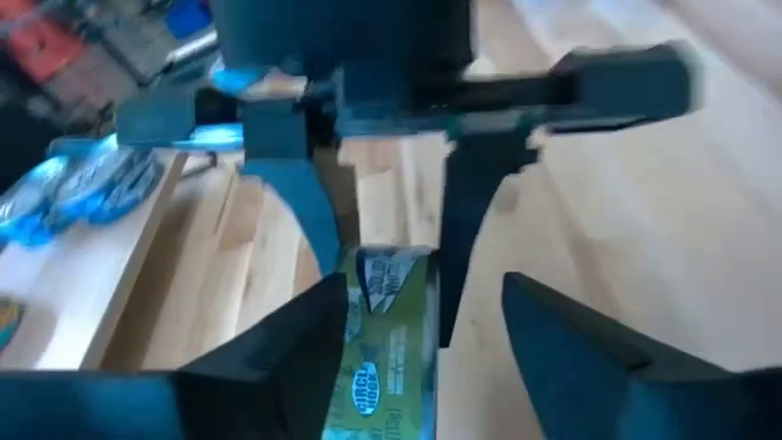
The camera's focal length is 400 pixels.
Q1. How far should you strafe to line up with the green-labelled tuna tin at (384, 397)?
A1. 12 mm left

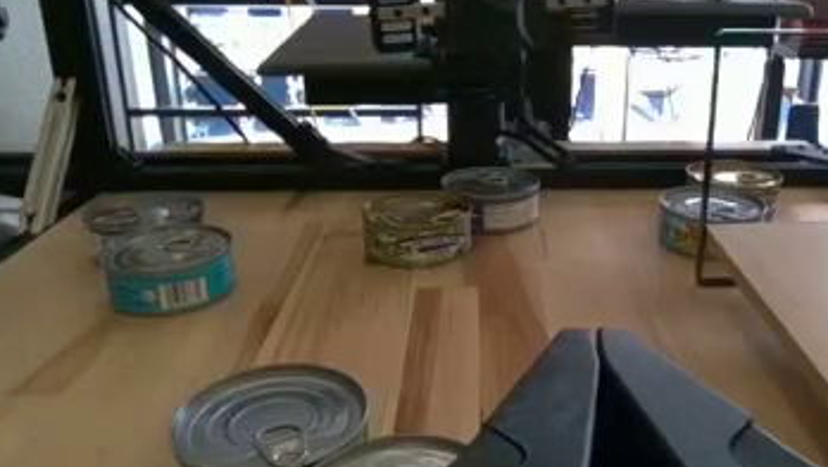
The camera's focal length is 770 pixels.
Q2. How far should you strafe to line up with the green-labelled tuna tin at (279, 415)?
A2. 125 mm left

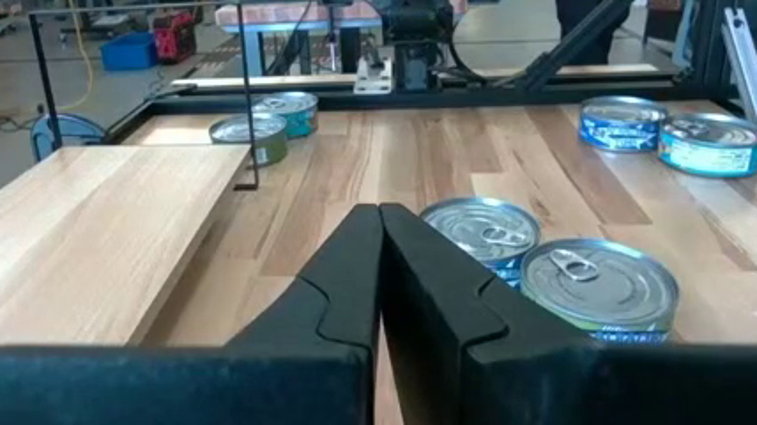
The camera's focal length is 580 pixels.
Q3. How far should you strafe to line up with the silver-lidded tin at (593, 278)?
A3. 146 mm right

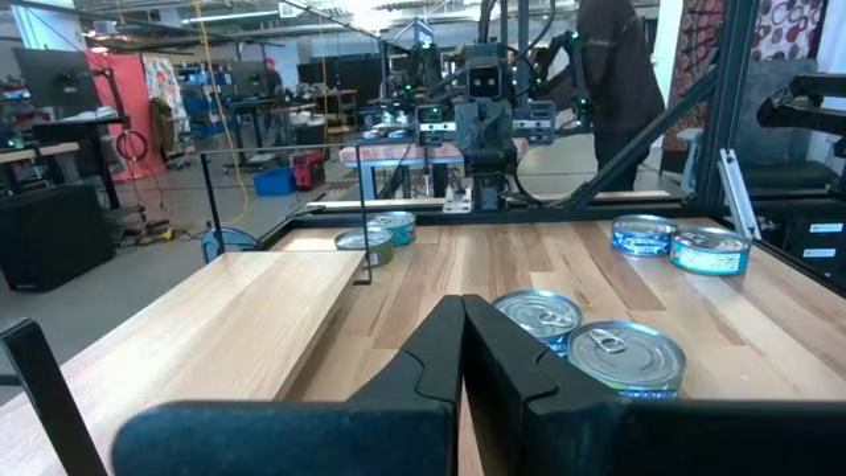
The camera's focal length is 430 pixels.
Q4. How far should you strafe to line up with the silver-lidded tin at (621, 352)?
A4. 145 mm right

